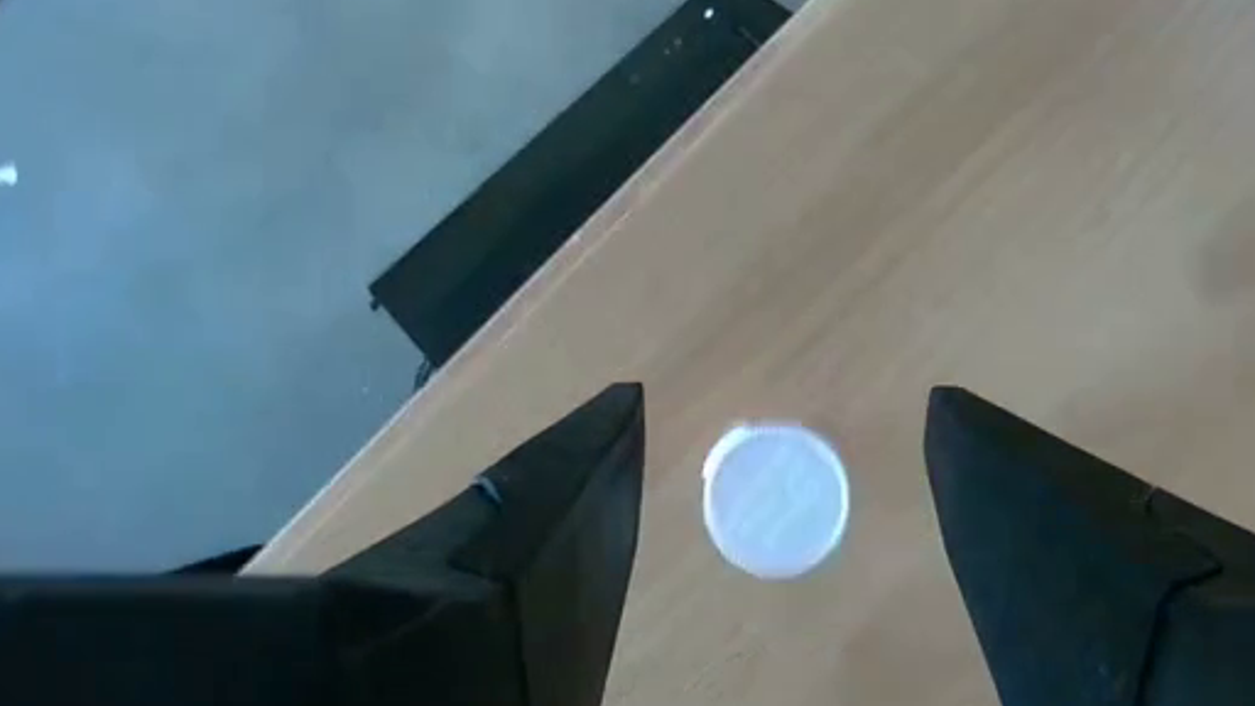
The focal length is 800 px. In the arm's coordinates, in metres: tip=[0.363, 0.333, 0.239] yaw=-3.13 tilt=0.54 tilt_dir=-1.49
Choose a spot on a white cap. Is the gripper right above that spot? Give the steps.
White cap: pixel (775, 476)
Going straight down, the gripper lands at: (793, 427)
Gap right in the image ~ -0.003 m
Gap up in the image ~ -0.008 m
Image right, in the arm's axes = (cos(yaw), sin(yaw)) = (cos(-3.13), sin(-3.13)) = (-1.000, -0.012)
Image up, in the arm's axes = (-sin(yaw), cos(yaw)) = (0.012, -1.000)
Move = gap right * image right + gap up * image up = -0.003 * (-1.000, -0.012) + (-0.008) * (0.012, -1.000) = (0.003, 0.008) m
Target = tip + move = (0.363, 0.333) + (0.003, 0.008) = (0.366, 0.341) m
Distance to move = sqrt(0.003**2 + 0.008**2) = 0.009 m
Lined up (within 0.02 m)? 0.009 < 0.02, so yes
